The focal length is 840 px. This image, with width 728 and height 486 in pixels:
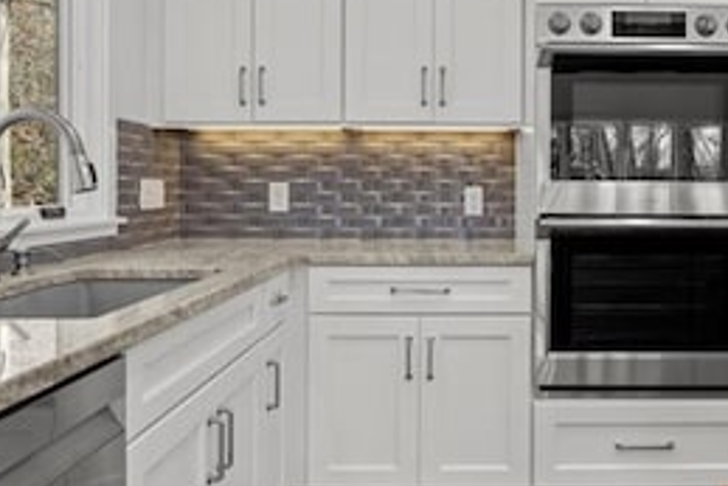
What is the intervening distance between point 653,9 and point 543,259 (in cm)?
92

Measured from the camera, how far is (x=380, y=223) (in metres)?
3.41

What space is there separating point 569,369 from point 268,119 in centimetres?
144

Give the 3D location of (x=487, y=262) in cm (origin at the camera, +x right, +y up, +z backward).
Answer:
(42, -6, -273)

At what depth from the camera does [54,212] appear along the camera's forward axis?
8.45ft

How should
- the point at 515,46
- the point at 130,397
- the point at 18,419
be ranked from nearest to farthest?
1. the point at 18,419
2. the point at 130,397
3. the point at 515,46

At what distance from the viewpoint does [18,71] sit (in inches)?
102

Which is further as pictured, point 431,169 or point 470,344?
point 431,169

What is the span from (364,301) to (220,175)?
103cm

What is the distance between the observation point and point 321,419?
2837 mm

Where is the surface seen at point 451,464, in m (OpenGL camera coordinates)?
(0.30, -0.73, -2.81)

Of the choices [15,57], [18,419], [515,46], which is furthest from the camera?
[515,46]

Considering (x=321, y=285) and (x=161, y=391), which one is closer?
(x=161, y=391)

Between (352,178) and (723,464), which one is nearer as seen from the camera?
(723,464)

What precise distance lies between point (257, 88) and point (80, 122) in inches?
25.6

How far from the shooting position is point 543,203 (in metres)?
2.72

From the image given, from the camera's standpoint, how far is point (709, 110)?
2.66m

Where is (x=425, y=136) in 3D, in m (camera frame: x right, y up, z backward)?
(0.26, 0.44, -3.37)

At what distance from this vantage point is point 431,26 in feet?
10.2

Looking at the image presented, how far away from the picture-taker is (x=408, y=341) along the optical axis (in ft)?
9.18

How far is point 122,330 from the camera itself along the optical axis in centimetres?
134

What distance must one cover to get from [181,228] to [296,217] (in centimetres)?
47

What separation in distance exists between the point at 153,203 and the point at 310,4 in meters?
0.97
